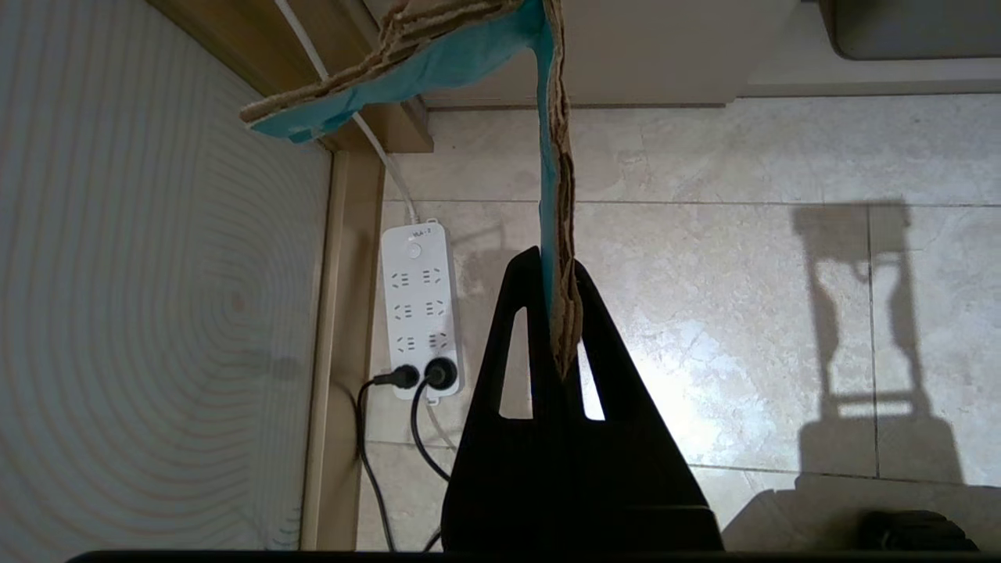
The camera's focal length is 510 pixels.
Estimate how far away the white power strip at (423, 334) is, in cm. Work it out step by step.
Actual span ≈ 22.3 cm
Endpoints: (413, 225), (429, 399)
Span in pixels = √((429 − 413)² + (399 − 225)²) = 175 px
Depth = focal length × actual span / span in pixels = 510 × 22.3 / 175 = 65.0 cm
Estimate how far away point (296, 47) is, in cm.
46.9
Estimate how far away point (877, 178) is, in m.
0.621
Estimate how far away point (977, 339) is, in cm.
58.6
